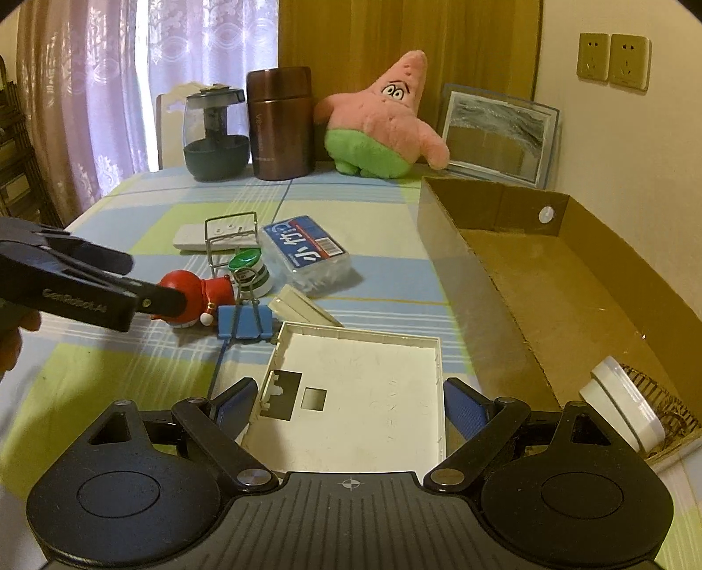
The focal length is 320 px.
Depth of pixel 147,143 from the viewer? about 125.6 centimeters
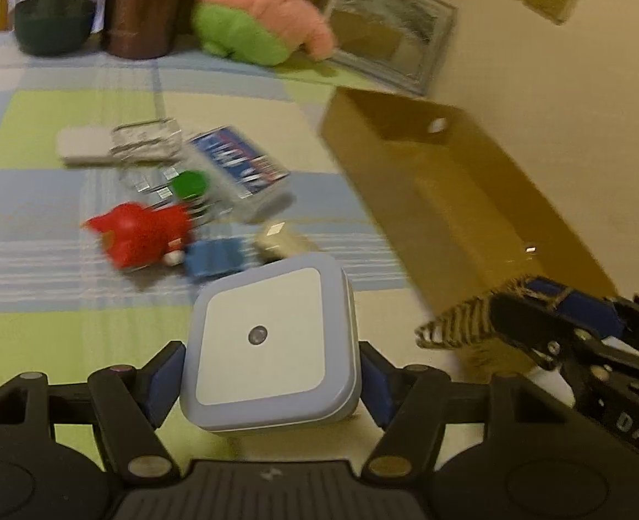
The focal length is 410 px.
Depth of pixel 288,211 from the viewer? about 35.4 centimeters
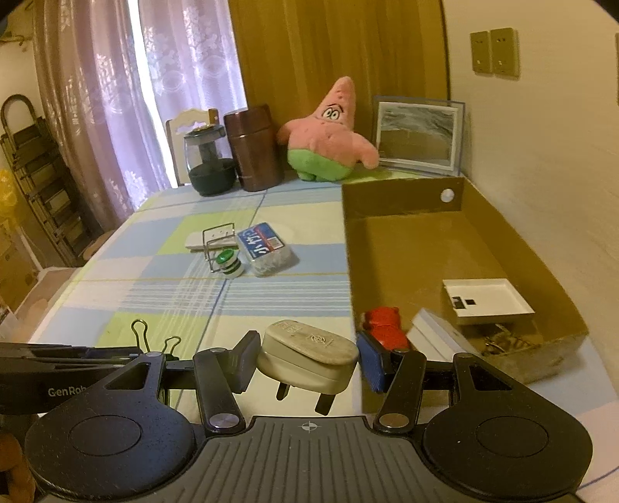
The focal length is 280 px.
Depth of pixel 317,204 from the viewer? about 54.7 centimeters
